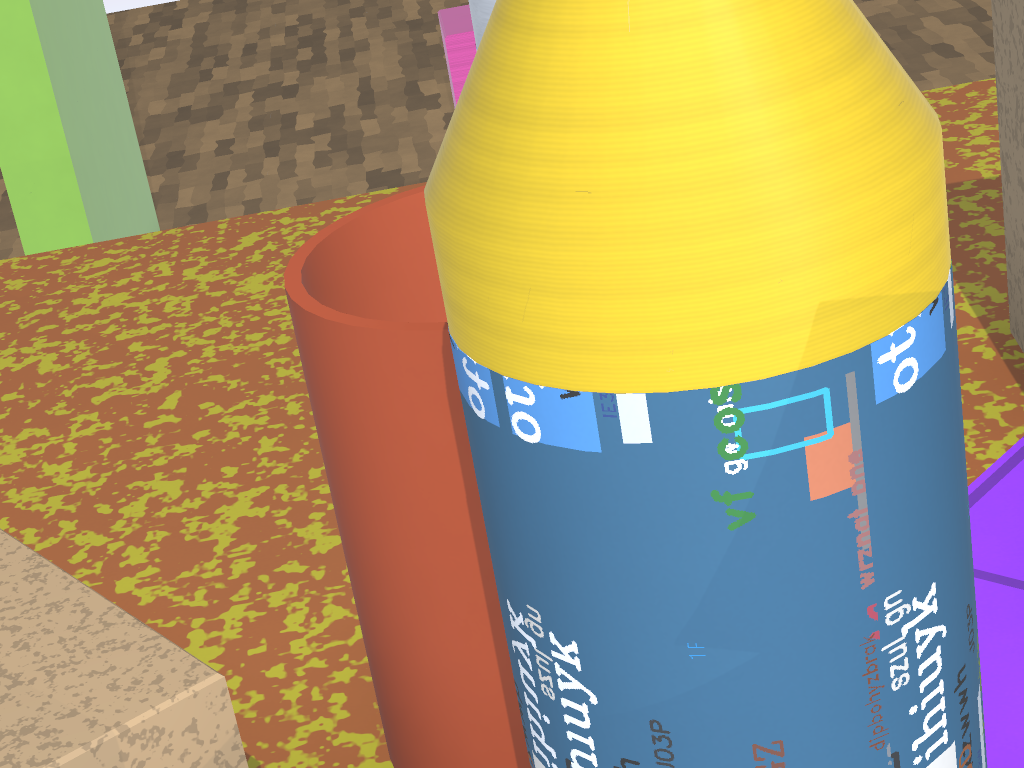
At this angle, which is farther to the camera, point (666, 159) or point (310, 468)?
point (310, 468)

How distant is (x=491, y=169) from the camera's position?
246 mm

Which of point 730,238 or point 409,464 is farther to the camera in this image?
point 409,464

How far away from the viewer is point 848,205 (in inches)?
9.31

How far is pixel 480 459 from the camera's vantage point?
270 mm

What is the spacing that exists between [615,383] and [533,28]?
4.5 cm

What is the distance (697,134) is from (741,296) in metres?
0.020

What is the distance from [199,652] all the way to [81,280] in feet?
0.838

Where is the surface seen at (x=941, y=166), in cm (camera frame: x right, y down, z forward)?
(5.5, -2.8, 25.5)

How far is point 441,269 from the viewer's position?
0.858 feet

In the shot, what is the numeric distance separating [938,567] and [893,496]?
0.056 feet

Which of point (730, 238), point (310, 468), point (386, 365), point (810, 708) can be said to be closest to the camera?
point (730, 238)

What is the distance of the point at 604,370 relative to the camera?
24.3 cm

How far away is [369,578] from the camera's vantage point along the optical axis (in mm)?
345

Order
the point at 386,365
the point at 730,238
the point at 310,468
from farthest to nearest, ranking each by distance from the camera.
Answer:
the point at 310,468 > the point at 386,365 > the point at 730,238

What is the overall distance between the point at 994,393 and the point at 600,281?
10.22 inches

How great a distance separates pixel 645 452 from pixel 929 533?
0.143 ft

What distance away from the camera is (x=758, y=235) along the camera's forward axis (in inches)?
9.18

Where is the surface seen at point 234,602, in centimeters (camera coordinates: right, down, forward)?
(-6.2, 4.9, 44.1)

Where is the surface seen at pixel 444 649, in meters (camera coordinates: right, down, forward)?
(-0.012, 0.045, 0.338)

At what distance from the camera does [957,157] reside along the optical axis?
624mm

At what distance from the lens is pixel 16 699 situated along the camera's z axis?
0.339 metres

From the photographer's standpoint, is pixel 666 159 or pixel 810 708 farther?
pixel 810 708
